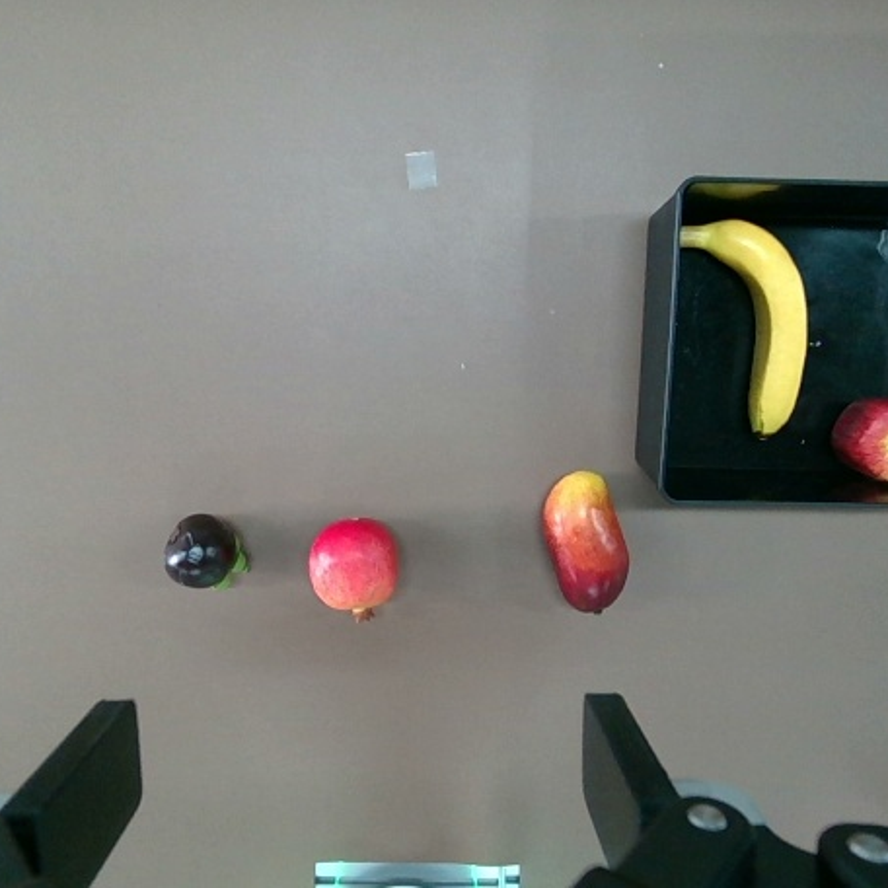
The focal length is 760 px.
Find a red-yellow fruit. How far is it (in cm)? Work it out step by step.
Position in the image: (587, 542)
Edges: (568, 475), (604, 609)
Apparent size = sqrt((604 - 568)^2 + (609 - 475)^2) = 139 px
Physical size: about 11.5 cm
Depth = focal length * physical size / apparent size = 760 * 11.5 / 139 = 62.9 cm
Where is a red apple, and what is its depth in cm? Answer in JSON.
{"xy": [885, 439], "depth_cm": 59.7}
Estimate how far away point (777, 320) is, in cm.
61.1
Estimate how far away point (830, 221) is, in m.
0.636
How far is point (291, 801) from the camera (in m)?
0.712
